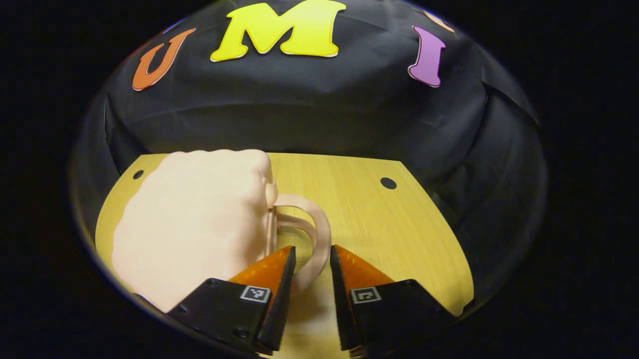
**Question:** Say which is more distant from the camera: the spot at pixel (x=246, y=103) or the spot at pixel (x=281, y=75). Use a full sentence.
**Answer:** From the camera's viewpoint, the farther of the spot at pixel (x=246, y=103) and the spot at pixel (x=281, y=75) is the spot at pixel (x=246, y=103).

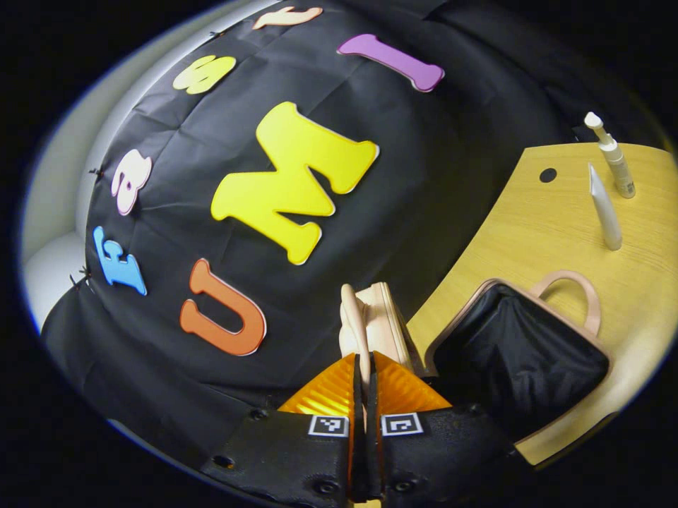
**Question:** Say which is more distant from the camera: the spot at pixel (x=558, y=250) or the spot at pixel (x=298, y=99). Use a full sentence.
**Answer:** From the camera's viewpoint, the farther of the spot at pixel (x=558, y=250) and the spot at pixel (x=298, y=99) is the spot at pixel (x=298, y=99).

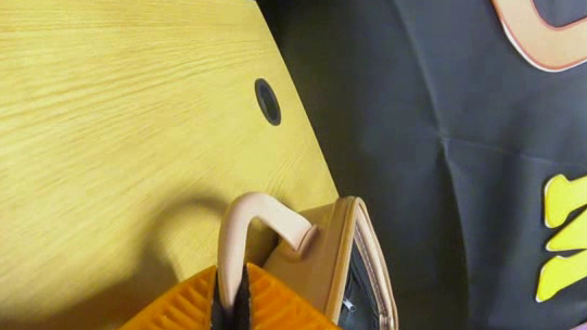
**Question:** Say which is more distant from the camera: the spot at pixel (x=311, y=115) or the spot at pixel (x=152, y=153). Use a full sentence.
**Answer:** From the camera's viewpoint, the farther of the spot at pixel (x=311, y=115) and the spot at pixel (x=152, y=153) is the spot at pixel (x=311, y=115).

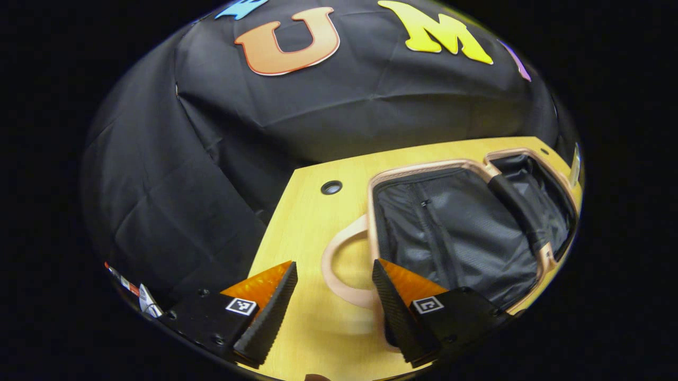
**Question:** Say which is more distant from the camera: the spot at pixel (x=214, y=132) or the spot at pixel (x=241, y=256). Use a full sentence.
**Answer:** From the camera's viewpoint, the farther of the spot at pixel (x=214, y=132) and the spot at pixel (x=241, y=256) is the spot at pixel (x=241, y=256).

